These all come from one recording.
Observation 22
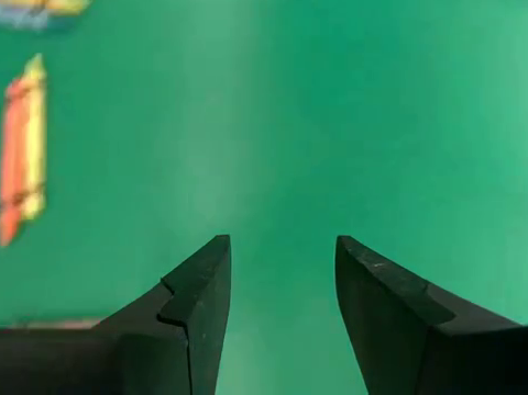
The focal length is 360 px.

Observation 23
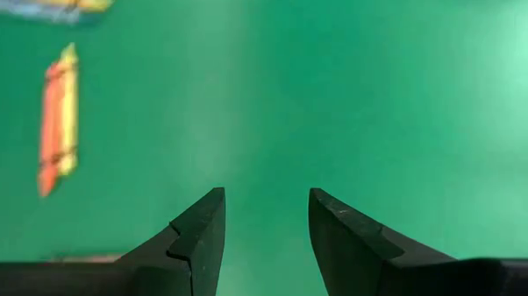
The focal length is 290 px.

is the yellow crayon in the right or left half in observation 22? Left.
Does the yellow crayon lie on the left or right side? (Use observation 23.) Left.
